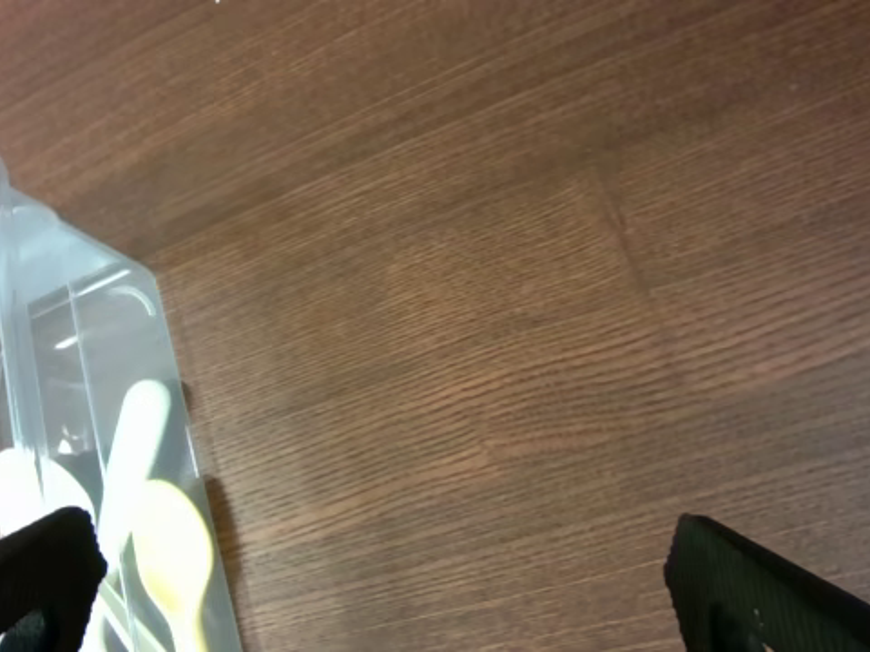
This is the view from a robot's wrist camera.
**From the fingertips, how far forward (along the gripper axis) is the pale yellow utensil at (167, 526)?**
Roughly 0.109 m.

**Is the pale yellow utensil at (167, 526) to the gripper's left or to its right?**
The pale yellow utensil at (167, 526)? left.

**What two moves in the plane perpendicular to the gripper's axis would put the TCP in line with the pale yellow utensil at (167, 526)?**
Move the gripper 0.087 m to the left and 0.101 m down.

